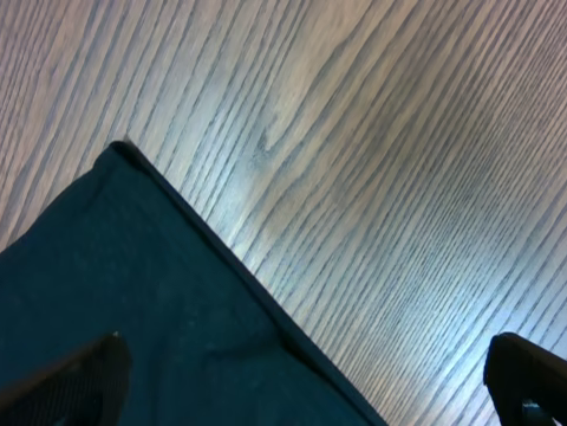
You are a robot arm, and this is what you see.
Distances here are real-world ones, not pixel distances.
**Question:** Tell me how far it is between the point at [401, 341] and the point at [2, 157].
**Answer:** roughly 0.264 m

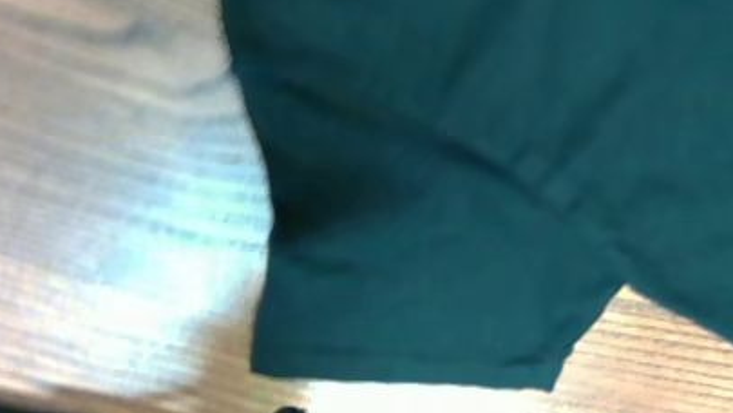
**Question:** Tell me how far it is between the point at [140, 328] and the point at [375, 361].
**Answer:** roughly 0.111 m

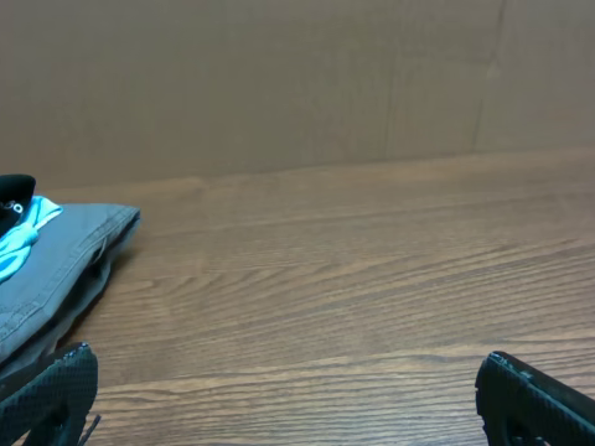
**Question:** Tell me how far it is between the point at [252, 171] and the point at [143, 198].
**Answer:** roughly 0.163 m

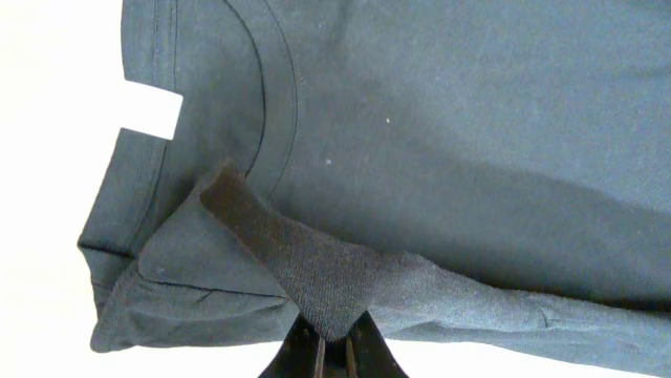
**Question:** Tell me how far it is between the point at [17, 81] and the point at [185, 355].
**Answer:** roughly 0.192 m

